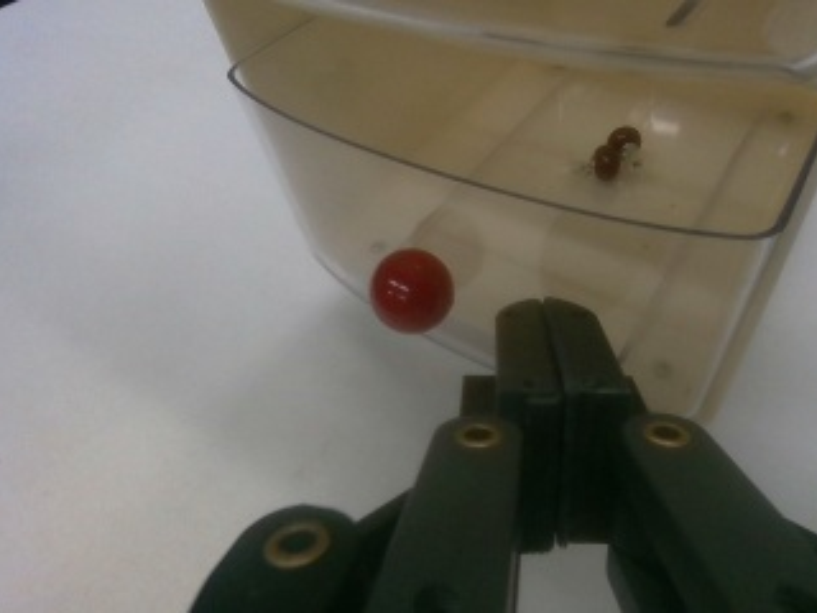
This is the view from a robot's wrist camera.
Query: Is the small red bead at (x=412, y=287) small enough across to fit a 40 millimetres opening? Write 1 for yes and 0 for no.
Result: 1
Query: How far from the camera would you say the small red bead at (x=412, y=287) is in millimeters? No need to be exact.
Result: 109
